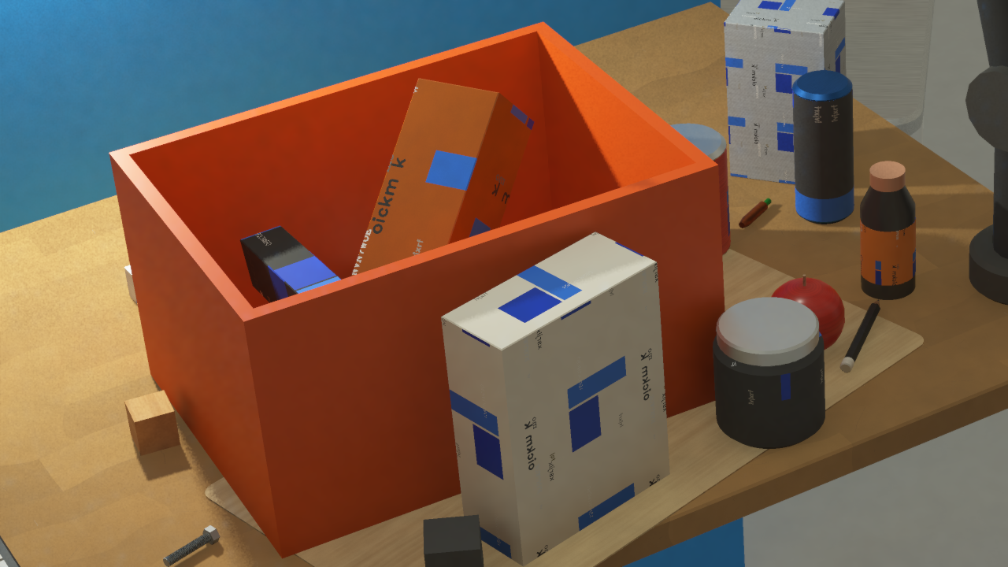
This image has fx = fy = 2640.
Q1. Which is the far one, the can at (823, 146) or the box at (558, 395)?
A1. the can

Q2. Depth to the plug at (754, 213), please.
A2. 2.40 meters

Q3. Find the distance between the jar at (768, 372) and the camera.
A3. 2.07 meters

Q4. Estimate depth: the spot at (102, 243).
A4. 2.47 meters

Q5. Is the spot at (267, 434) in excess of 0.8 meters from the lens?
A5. yes

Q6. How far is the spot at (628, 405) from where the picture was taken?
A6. 2.02 meters

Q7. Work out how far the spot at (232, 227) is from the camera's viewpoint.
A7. 2.23 meters

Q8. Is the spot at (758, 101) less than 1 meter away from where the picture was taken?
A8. no

